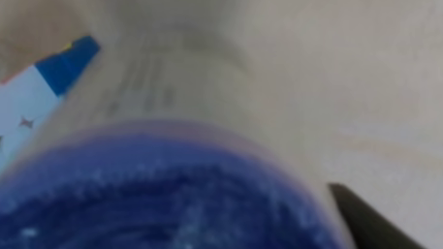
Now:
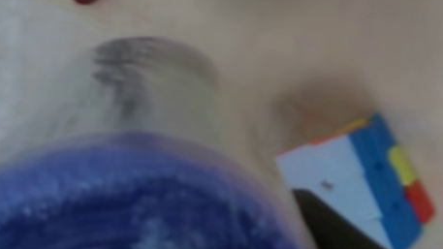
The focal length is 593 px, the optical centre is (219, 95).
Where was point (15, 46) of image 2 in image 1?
out of view
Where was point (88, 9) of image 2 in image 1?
out of view
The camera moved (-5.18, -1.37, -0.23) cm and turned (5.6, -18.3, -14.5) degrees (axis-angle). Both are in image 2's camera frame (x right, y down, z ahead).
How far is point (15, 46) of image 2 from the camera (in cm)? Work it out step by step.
Match in image 1: out of view, so can't triangulate
Depth by eye ≈ 51.3 cm
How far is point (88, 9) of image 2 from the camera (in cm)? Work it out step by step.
Match in image 1: out of view, so can't triangulate
Depth by eye ≈ 45.3 cm
